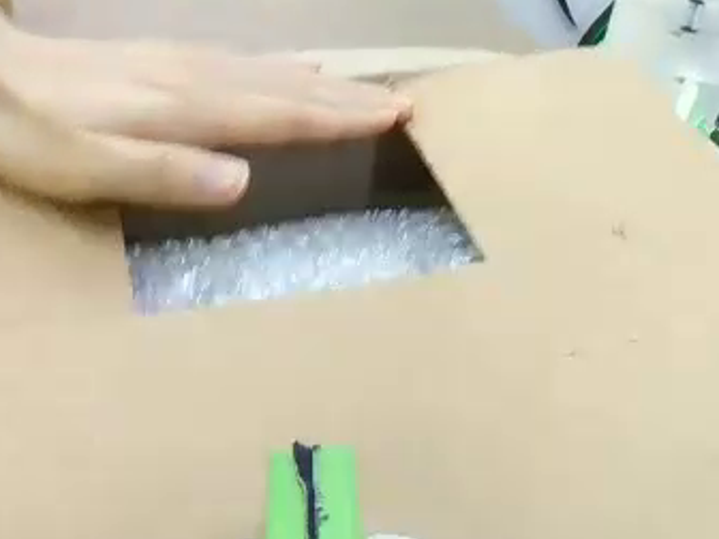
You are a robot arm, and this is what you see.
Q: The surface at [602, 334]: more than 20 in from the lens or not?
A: No
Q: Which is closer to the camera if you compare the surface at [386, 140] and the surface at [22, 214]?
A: The surface at [22, 214]
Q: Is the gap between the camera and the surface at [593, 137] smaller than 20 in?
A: Yes
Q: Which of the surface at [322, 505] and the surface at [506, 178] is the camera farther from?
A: The surface at [506, 178]
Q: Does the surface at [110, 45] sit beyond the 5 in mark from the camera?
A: Yes
